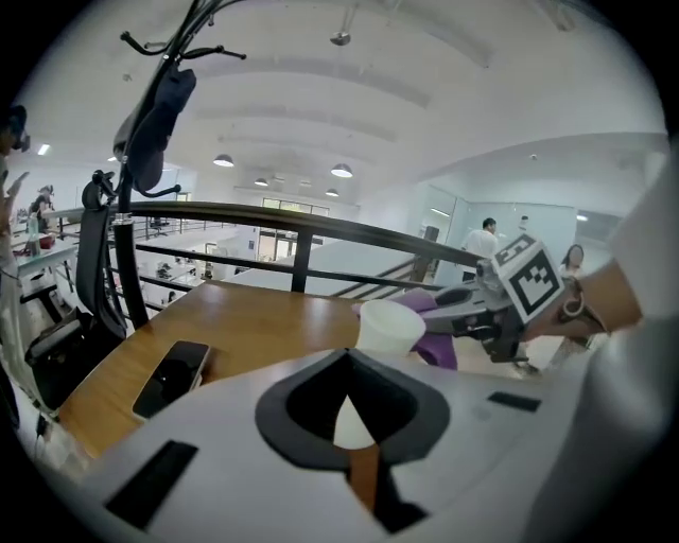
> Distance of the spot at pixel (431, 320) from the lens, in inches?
Depth: 7.1in.
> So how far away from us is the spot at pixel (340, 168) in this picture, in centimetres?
About 326.8cm.
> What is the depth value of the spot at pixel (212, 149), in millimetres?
Estimated at 3123mm.
